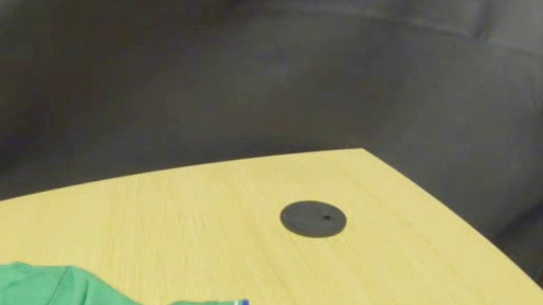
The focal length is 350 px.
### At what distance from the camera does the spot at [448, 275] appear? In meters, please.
About 0.209 m.

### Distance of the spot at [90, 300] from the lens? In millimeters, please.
About 170 mm.

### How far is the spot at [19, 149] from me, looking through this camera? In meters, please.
About 0.336 m.

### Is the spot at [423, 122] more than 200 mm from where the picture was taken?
Yes.

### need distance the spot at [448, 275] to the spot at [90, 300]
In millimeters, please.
About 250 mm.

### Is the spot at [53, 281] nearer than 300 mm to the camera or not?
Yes.

